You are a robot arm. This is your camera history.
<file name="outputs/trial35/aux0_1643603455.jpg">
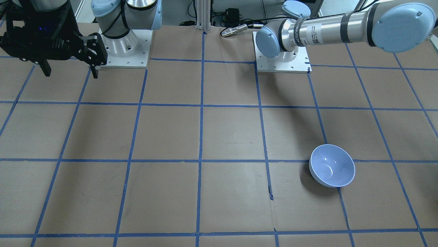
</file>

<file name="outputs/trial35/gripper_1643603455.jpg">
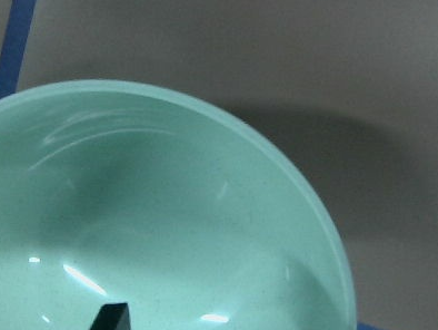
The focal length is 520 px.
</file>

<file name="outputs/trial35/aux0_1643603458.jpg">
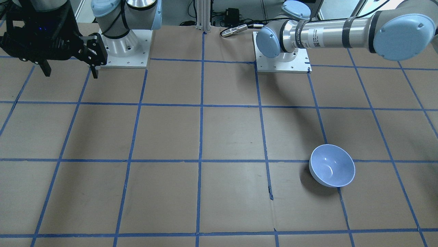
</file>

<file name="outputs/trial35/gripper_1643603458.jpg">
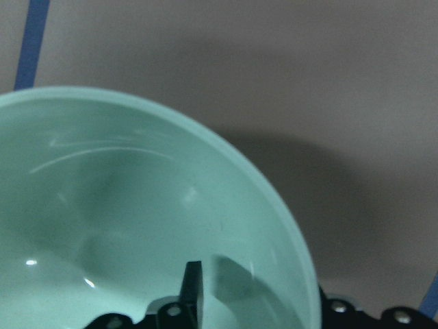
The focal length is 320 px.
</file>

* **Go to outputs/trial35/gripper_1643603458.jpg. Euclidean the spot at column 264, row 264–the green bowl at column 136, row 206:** 6.8 centimetres
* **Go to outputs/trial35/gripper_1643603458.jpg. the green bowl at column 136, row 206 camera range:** 15.6 centimetres
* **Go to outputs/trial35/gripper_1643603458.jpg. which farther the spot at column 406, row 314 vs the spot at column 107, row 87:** the spot at column 107, row 87
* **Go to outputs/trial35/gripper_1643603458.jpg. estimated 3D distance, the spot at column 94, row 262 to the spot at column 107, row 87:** 8.7 centimetres
